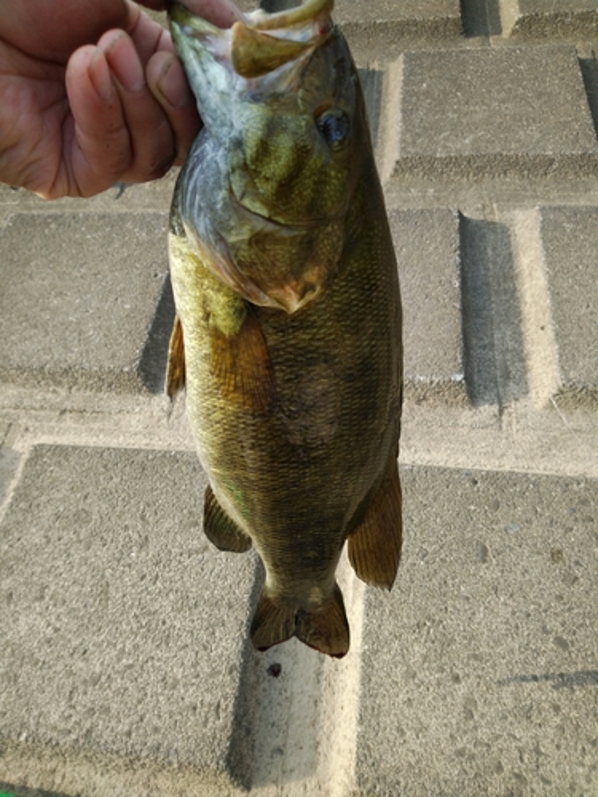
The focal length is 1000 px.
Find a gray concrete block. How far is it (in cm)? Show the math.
Location: (431, 303)
Endpoints: (423, 211), (437, 399)
Span in pixels = sqrt((437 - 423)**2 + (399 - 211)**2) = 189 px
Actual span ~ 28.0 cm
Depth = focal length * actual span / span in pixels = 1000 * 28.0 / 189 = 148.1 cm
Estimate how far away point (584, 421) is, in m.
1.365
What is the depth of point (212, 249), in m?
0.825
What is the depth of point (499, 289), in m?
1.540
